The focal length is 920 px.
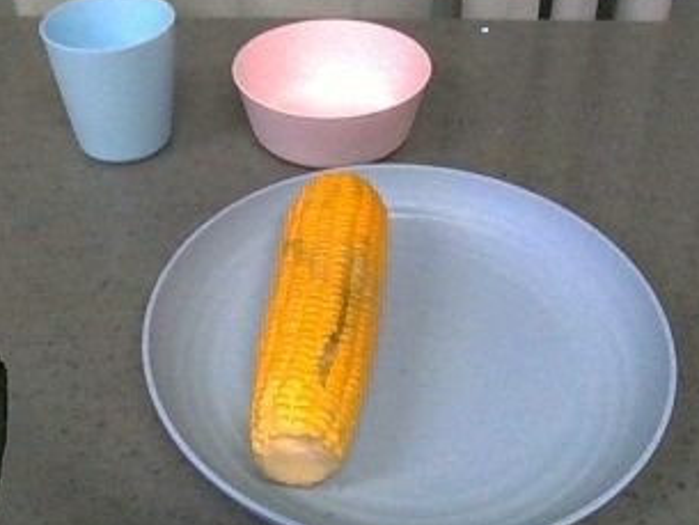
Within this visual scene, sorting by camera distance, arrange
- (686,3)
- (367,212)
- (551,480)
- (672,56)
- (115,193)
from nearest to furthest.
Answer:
(551,480) < (367,212) < (115,193) < (672,56) < (686,3)

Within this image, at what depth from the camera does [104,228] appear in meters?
0.499

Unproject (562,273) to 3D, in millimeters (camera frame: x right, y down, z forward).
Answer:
(103, 5, 450)

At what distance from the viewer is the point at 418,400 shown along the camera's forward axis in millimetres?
401

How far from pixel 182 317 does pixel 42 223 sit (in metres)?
0.133

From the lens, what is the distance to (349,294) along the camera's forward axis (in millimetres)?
387

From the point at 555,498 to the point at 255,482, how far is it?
0.114 m

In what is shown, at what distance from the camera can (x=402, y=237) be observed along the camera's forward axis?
0.480 m

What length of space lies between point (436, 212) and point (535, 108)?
160 mm

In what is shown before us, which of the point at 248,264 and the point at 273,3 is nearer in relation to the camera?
the point at 248,264

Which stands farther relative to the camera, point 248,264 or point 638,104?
point 638,104

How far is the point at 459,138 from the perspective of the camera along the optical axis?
572 millimetres

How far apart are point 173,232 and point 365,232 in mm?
131

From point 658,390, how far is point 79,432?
0.240 m

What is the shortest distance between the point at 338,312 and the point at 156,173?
211 millimetres

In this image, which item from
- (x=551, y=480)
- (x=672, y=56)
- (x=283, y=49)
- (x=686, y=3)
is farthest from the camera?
(x=686, y=3)

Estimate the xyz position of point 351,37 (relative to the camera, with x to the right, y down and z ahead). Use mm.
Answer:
(2, -149, 594)

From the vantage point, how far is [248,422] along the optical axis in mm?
387

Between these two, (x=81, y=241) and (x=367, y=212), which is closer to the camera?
(x=367, y=212)

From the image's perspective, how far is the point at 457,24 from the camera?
70.8 cm

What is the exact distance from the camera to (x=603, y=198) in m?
0.526

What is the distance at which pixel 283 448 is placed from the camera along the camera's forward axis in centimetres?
34.7

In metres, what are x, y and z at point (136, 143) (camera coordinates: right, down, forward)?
(-0.128, -0.072, 0.539)
